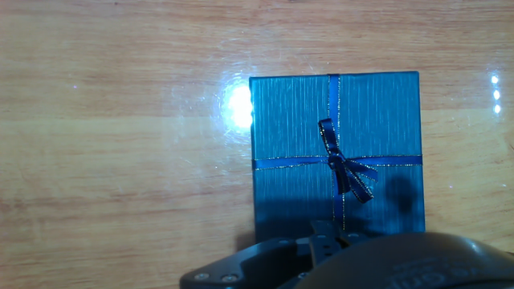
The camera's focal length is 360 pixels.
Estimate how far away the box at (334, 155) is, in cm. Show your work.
Real size: about 14.7 cm
Endpoints: (253, 159), (420, 152)
Apparent size = sqrt((420 - 253)^2 + (159 - 152)^2) = 167 px
Distance = focal length * real size / apparent size = 360 * 14.7 / 167 = 31.7 cm
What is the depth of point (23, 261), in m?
0.384
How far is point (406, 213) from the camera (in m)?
0.319
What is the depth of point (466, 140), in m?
0.402
